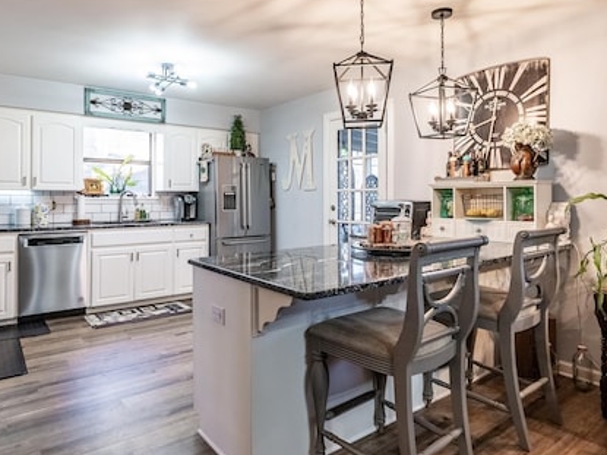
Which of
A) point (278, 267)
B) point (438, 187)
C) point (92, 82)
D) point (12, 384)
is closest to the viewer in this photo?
point (278, 267)

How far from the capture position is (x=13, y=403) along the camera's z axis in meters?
2.62

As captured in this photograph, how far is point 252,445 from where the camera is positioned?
1911 mm

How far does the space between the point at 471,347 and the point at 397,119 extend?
2.29 metres

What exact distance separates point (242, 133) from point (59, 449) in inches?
164

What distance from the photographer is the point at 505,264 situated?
7.71ft

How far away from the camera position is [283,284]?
1628 mm

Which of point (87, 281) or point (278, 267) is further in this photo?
point (87, 281)

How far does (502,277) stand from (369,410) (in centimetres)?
149

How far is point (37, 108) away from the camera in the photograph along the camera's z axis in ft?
14.2

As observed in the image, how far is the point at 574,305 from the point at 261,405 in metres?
2.35

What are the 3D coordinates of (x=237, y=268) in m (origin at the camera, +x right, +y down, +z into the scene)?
(-0.29, 0.18, 1.96)

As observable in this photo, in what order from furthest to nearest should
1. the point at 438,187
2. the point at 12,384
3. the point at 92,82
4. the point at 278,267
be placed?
1. the point at 92,82
2. the point at 438,187
3. the point at 12,384
4. the point at 278,267

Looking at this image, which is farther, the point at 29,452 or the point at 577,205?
the point at 577,205

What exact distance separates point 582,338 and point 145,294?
4.00 metres

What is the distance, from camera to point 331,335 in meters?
1.87

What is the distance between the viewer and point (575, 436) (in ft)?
7.79

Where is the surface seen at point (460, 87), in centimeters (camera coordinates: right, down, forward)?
(94, -85, 265)

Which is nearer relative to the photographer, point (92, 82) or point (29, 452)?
point (29, 452)

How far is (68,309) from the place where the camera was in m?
4.40

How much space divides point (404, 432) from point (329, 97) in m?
3.87

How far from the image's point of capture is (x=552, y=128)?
313 centimetres

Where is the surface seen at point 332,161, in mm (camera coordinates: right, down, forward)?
(320, -741, 4890)
